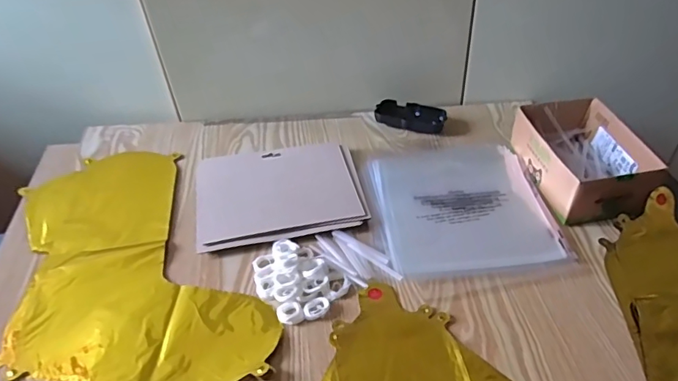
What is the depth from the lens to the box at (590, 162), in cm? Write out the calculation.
Opposite edges: (522, 163), (664, 163)
Physical size across the line of sight ≈ 19.0 cm
Size in the image = 664 - 522 = 142 px
Focal length ≈ 490 px
Depth = focal length * physical size / size in the image = 490 * 19.0 / 142 = 65.6 cm
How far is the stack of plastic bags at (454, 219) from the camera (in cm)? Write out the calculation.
Opposite edges: (372, 213), (550, 213)
Physical size across the line of sight ≈ 23.4 cm
Size in the image = 550 - 372 = 178 px
Depth = focal length * physical size / size in the image = 490 * 23.4 / 178 = 64.4 cm
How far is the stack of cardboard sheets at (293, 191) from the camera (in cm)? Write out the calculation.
Opposite edges: (195, 209), (359, 181)
Physical size across the line of sight ≈ 21.8 cm
Size in the image = sqrt((359 - 195)^2 + (209 - 181)^2) = 166 px
Depth = focal length * physical size / size in the image = 490 * 21.8 / 166 = 64.3 cm
